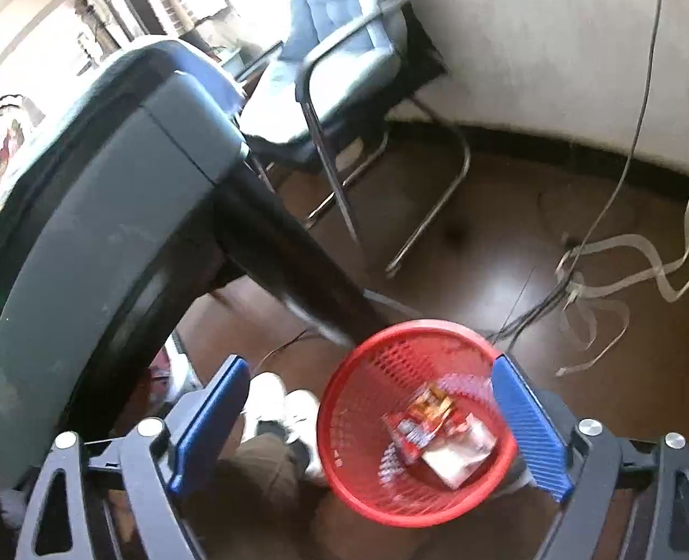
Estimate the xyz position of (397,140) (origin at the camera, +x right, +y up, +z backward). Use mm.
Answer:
(203, 550, -1233)

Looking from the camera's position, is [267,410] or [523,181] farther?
[523,181]

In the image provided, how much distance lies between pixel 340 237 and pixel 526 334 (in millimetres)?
677

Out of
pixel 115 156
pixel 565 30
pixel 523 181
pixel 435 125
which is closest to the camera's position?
pixel 115 156

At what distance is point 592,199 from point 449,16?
2.084 feet

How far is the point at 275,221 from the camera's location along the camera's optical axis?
0.280 m

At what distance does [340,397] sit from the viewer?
1.164ft

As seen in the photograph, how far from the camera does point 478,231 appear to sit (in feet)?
2.818

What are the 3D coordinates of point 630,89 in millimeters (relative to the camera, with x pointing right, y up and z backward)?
(669, 451, -479)

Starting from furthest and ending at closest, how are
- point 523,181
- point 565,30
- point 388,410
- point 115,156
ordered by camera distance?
point 523,181 → point 565,30 → point 388,410 → point 115,156

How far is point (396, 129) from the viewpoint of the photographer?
47.98 inches

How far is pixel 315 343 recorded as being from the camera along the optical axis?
0.958 m

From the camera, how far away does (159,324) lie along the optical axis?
0.249 m

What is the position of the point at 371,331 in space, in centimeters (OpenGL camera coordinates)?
(3.4, -6.5, -42.2)

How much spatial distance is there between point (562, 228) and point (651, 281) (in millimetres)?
282

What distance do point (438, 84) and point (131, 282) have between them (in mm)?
1018

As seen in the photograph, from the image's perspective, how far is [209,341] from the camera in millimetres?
1179

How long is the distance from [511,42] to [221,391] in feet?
3.057

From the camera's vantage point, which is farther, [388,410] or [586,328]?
[586,328]

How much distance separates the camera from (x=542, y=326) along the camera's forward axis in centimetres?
65.4

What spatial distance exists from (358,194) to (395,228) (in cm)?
23.8

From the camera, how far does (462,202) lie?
928 millimetres

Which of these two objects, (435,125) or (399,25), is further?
(435,125)
